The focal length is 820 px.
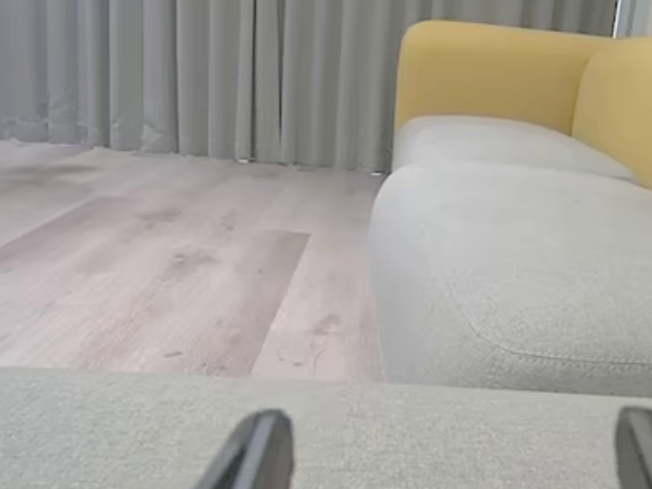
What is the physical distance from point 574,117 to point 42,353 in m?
1.938

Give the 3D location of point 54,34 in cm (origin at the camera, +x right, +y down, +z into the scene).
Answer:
(-113.0, -87.0, 379.2)

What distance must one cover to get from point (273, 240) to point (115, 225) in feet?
1.466

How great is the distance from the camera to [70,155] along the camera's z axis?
3501 millimetres

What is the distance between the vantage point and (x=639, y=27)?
316.7 cm

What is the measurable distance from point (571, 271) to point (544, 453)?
45.3cm

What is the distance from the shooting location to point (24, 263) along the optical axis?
1.992 metres

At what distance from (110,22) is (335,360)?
2.680 metres

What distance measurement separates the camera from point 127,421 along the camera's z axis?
1.344 ft

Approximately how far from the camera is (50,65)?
3.815 meters

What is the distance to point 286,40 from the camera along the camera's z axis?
370.9cm

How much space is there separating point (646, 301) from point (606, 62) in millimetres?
1931

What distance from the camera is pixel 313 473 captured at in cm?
35.0

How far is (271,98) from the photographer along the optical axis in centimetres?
376.1

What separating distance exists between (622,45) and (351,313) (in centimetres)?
128.4

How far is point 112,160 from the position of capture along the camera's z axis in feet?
11.507

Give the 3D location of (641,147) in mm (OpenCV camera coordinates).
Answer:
(780, -245, 1982)

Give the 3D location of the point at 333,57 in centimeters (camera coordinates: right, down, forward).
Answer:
(4.6, -79.6, 370.4)
